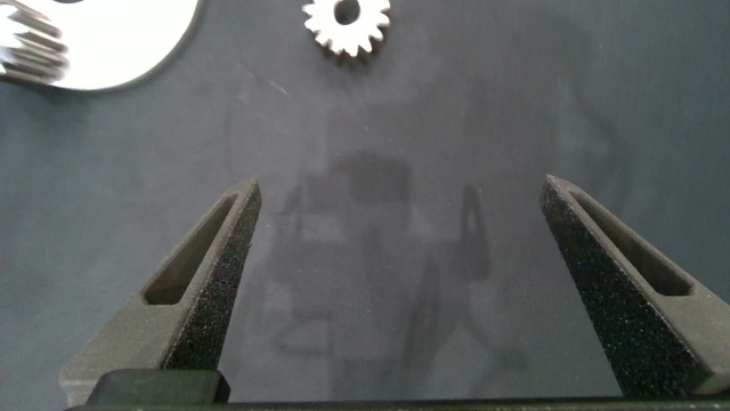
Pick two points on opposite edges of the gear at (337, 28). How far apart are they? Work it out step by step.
Actual size: about 3.8 cm
Endpoints: (307, 28), (381, 28)
Size in pixels = 381 - 307 = 74 px
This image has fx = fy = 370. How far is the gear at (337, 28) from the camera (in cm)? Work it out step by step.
Distance from the camera = focal length * actual size / size in pixels = 370 * 3.8 / 74 = 19.0 cm
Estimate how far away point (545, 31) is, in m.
0.209
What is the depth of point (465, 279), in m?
0.225
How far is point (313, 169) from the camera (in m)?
0.217
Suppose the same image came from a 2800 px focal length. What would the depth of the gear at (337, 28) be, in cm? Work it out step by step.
Distance from the camera = focal length * actual size / size in pixels = 2800 * 3.8 / 74 = 143.8 cm
